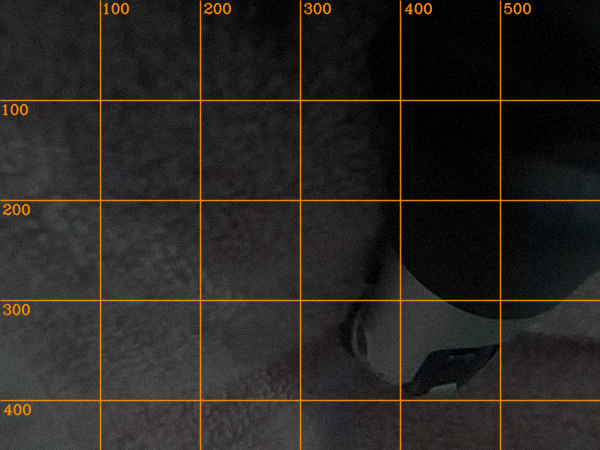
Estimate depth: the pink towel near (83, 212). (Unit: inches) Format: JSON {"answer_in": 4.1}
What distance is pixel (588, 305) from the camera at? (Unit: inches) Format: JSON {"answer_in": 3.0}
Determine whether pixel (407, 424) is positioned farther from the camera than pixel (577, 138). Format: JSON {"answer": true}
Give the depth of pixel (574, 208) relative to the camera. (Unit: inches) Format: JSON {"answer_in": 3.0}
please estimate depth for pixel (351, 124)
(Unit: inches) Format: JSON {"answer_in": 3.9}
